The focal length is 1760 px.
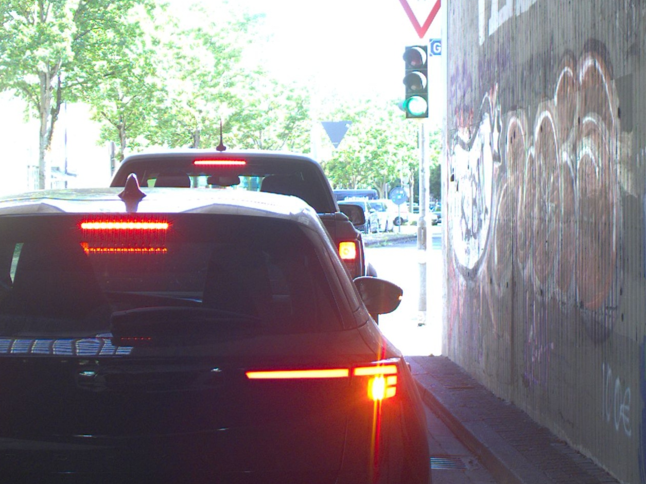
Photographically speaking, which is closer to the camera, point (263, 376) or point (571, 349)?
point (263, 376)

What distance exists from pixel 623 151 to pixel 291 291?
4.30m

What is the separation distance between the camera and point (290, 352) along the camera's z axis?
469cm

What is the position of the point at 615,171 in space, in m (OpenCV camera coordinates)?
(1.51, -0.36, 9.13)

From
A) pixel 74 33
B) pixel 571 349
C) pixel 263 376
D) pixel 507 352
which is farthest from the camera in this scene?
pixel 74 33

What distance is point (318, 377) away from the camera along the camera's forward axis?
181 inches

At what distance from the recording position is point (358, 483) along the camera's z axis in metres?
4.62

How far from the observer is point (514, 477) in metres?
9.50

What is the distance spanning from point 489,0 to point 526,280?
2.79 m

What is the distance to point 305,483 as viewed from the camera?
459 cm

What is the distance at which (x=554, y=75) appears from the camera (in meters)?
11.0

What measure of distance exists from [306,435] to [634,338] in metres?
4.30

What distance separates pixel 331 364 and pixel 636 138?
14.0 ft

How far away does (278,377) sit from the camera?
461cm

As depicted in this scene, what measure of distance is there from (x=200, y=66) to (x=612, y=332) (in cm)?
5816

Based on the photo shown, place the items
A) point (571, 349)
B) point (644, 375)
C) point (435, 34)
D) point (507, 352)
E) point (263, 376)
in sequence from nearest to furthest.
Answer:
point (263, 376), point (644, 375), point (571, 349), point (507, 352), point (435, 34)

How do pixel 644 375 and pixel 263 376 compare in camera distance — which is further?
pixel 644 375

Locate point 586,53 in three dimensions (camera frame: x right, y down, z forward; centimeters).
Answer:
(148, -105, 992)

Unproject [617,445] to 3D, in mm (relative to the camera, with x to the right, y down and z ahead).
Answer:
(1512, 1038, 9088)

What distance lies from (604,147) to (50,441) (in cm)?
534

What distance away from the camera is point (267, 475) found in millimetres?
4624

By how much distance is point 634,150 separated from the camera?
8613 millimetres

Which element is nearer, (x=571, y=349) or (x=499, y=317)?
(x=571, y=349)
